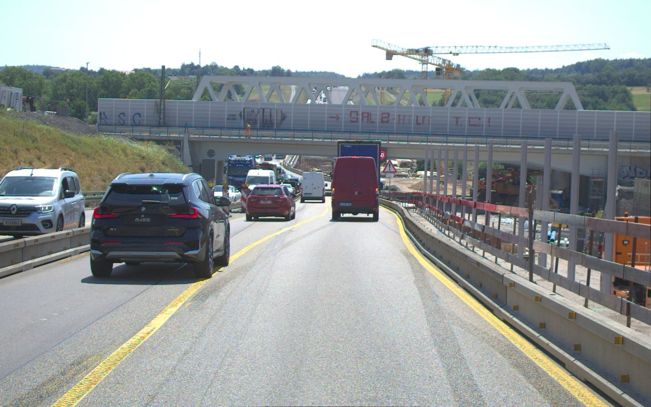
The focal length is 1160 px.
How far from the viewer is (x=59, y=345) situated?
415 inches

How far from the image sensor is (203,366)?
377 inches

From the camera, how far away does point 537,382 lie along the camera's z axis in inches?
355

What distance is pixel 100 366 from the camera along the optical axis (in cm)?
934

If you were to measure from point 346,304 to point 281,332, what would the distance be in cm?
286

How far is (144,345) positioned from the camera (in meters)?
10.7

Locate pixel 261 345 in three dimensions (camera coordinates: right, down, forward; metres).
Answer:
(-0.58, 1.36, 10.91)

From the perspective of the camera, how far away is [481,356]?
1031 cm

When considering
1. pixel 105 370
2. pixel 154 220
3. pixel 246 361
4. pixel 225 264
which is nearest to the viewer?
pixel 105 370

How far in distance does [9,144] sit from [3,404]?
6652 cm

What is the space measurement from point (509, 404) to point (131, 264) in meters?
9.41

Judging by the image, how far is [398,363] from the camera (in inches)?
386

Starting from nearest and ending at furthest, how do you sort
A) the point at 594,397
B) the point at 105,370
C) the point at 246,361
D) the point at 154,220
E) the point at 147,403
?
1. the point at 147,403
2. the point at 594,397
3. the point at 105,370
4. the point at 246,361
5. the point at 154,220

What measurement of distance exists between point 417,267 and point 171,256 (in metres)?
5.69

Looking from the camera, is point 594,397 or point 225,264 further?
point 225,264

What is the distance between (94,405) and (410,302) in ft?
24.6

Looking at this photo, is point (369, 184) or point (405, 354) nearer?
point (405, 354)

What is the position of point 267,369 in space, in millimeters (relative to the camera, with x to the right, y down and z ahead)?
(-454, 1361, 9362)

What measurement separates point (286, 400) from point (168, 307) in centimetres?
582

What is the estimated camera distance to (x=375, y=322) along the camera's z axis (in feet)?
41.4

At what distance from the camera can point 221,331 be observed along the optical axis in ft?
38.3

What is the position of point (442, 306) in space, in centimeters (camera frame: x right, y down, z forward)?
(148, 132, 1440)

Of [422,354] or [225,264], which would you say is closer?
[422,354]
